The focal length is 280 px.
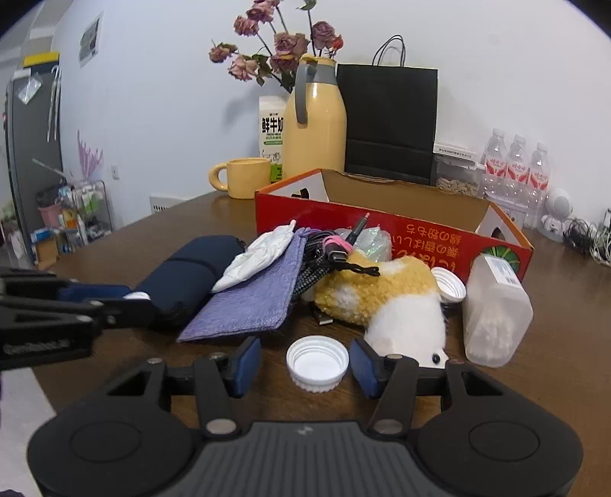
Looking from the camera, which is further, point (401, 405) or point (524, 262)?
point (524, 262)

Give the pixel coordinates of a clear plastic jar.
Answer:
(495, 310)

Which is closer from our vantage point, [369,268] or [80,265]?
[369,268]

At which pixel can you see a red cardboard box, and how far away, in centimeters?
(397,229), 27.9 centimeters

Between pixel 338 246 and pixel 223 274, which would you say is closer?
pixel 338 246

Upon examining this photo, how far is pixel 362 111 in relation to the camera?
582 millimetres

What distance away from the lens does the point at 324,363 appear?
17.8cm

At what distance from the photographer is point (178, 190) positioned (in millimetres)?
1118

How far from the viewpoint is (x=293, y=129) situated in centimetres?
52.3

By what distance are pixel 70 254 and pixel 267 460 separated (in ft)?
1.58

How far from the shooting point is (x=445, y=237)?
0.26 metres

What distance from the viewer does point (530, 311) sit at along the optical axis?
158 millimetres

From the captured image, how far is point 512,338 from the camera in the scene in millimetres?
168

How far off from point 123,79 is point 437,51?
57.22 inches

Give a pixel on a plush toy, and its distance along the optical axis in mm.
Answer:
(390, 302), 187 mm

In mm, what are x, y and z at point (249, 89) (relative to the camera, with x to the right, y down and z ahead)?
(-188, -611, 777)

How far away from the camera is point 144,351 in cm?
19.5

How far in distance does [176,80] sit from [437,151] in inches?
40.77

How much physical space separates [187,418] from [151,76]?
1397 mm

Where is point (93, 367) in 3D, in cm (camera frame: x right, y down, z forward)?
(-17.0, 7.3, 17.1)

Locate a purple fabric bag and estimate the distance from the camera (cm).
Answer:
(252, 302), 20.8 cm
